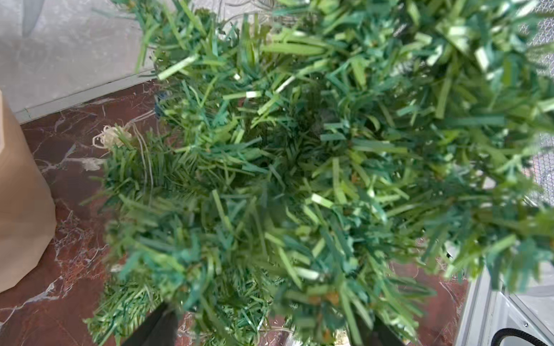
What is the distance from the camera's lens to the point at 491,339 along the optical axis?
1.607 ft

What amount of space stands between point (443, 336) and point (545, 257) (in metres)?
0.52

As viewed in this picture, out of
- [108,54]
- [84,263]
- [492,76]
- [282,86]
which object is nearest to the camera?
[492,76]

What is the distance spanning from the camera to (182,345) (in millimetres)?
293

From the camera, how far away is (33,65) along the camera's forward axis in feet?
1.05

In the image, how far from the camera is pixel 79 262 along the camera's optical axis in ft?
0.94

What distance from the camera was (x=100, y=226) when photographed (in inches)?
12.21

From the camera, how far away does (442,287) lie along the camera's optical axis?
0.50 meters

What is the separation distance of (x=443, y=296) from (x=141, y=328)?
0.59 m

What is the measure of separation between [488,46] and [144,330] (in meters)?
0.13

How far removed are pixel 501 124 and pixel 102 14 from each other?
1.548ft

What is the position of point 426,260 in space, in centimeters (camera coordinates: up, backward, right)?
(-3.0, -9.2, 5.4)

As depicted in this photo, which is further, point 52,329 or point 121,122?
point 121,122

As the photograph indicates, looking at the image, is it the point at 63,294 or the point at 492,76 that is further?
the point at 63,294

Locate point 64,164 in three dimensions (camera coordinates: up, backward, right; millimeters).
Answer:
(11, -325, -303)

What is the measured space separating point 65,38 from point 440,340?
2.497 ft

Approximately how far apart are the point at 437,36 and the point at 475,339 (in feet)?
2.01

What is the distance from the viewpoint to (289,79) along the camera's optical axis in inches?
3.71

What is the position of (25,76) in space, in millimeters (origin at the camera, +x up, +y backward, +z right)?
(131, -323, -361)

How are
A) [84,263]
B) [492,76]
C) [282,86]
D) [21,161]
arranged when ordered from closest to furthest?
[492,76], [282,86], [21,161], [84,263]

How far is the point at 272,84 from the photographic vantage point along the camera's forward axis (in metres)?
0.10

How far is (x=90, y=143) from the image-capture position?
0.35m

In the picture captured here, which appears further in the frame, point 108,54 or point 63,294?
point 108,54
